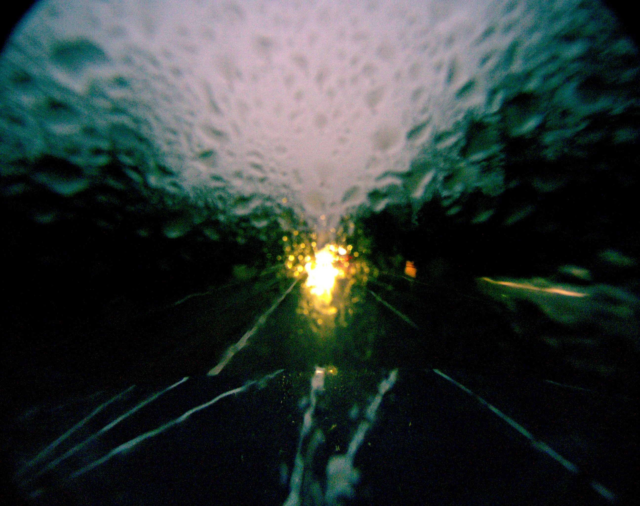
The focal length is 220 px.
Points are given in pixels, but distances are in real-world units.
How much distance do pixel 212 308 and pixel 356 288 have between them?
6027mm

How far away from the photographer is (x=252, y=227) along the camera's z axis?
28449 millimetres

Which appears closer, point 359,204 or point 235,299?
point 235,299

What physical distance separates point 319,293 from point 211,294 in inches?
212

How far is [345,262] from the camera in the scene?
35632mm

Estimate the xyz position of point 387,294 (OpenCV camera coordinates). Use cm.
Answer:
(261, 153, 885)

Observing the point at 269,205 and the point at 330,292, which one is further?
the point at 269,205

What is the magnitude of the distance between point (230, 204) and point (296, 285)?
62536mm

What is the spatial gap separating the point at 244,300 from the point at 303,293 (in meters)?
2.44

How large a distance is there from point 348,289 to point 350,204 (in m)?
69.2

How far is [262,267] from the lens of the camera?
106ft

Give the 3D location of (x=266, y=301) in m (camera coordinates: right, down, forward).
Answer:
(-2.08, 1.73, 8.52)

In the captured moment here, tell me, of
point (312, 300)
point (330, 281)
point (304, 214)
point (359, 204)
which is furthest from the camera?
point (359, 204)

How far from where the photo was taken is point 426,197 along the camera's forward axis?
44.6 meters

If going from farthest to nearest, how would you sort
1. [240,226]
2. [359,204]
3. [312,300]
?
1. [359,204]
2. [240,226]
3. [312,300]

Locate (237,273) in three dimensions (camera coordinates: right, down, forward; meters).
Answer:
(-8.53, 1.81, 22.84)

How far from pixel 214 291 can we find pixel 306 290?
490 centimetres

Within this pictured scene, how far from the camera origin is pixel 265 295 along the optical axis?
384 inches

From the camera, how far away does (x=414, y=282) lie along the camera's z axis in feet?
41.7

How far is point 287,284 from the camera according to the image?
12812 mm

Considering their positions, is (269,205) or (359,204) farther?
(359,204)

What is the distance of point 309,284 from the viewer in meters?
12.4

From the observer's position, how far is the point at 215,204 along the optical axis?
7054 cm
